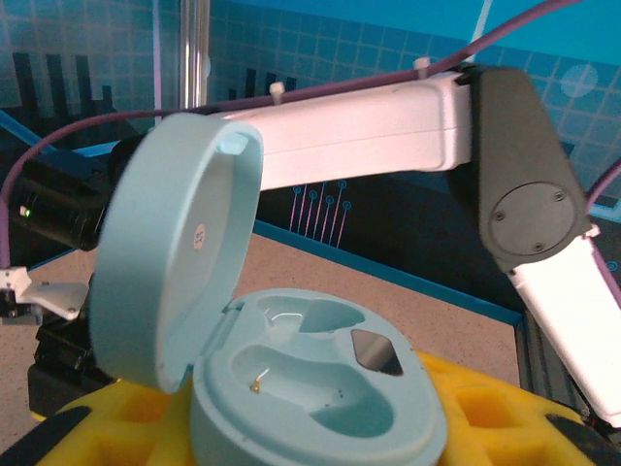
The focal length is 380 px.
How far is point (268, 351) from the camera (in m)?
0.064
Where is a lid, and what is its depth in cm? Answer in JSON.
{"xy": [179, 218], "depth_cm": 4.5}
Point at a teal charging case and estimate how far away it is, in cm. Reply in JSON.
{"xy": [305, 379], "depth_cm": 6.3}
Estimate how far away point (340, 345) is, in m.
0.069
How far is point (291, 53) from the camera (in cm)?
67.4
